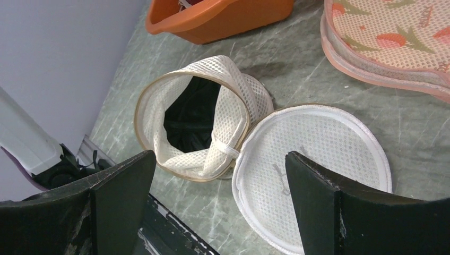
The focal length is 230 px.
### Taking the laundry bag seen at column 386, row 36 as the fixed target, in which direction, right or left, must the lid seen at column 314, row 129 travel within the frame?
Right.

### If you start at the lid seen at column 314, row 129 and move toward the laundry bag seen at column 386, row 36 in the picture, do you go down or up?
Up.

